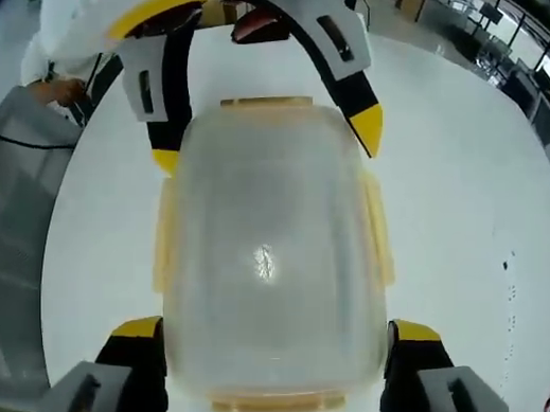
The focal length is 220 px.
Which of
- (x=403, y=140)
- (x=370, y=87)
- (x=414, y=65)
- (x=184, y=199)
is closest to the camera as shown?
(x=370, y=87)

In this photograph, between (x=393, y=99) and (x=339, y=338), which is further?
(x=393, y=99)

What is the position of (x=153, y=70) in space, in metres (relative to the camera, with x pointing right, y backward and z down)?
(-0.062, -0.086, -0.070)

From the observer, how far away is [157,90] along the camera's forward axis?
0.097 meters

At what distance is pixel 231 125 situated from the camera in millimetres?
136

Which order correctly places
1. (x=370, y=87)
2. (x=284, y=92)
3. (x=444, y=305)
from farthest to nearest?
1. (x=284, y=92)
2. (x=444, y=305)
3. (x=370, y=87)

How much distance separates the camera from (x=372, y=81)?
0.264 metres

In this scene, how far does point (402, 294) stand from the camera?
0.157 metres

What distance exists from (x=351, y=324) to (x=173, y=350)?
9.5 centimetres

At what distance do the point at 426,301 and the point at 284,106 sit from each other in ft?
0.657

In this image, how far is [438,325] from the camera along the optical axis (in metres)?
0.143

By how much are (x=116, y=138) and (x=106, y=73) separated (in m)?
0.530

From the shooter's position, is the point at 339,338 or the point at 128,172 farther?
the point at 128,172

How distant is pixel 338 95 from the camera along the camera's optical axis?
10.0cm

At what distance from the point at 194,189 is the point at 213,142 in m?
0.032

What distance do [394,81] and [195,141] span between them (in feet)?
1.031

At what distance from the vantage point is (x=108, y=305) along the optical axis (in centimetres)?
14.9

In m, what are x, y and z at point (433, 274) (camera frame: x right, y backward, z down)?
(0.148, -0.163, 0.062)

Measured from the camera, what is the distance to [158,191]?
0.194 m

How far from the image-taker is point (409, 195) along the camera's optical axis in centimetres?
19.4

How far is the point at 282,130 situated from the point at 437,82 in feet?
1.255

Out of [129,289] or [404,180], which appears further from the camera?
[404,180]

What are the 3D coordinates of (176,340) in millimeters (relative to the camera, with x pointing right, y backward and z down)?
(-49, -88, 66)
